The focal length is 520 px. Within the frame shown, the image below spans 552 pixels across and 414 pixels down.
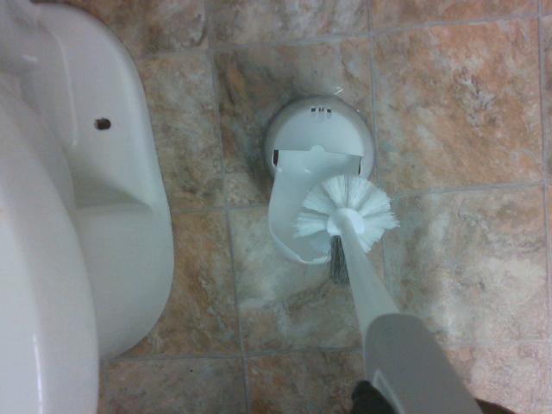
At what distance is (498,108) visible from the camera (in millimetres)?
634

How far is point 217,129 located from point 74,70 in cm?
19.0

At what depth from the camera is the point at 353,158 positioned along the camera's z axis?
1.870 ft

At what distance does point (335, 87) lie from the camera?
65.0cm

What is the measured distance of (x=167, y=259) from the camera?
26.76 inches

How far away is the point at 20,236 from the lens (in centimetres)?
32.1

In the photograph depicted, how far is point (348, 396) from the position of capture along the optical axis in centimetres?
69.5

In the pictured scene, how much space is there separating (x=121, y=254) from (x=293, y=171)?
0.710ft

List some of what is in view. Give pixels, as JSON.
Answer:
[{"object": "white toilet brush", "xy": [348, 215]}]

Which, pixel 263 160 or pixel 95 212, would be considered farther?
pixel 263 160

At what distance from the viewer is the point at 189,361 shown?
713 mm

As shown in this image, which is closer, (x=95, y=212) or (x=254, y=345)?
(x=95, y=212)

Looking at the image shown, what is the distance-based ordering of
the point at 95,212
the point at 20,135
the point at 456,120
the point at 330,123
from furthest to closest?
the point at 456,120 > the point at 95,212 > the point at 330,123 > the point at 20,135

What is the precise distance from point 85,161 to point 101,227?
0.461 feet

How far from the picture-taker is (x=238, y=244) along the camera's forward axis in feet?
2.248

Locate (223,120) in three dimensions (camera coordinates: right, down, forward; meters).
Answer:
(-0.069, -0.104, 0.669)

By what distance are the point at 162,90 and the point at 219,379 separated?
39.3cm

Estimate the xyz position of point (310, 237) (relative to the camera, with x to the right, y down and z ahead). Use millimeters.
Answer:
(33, 37, 524)
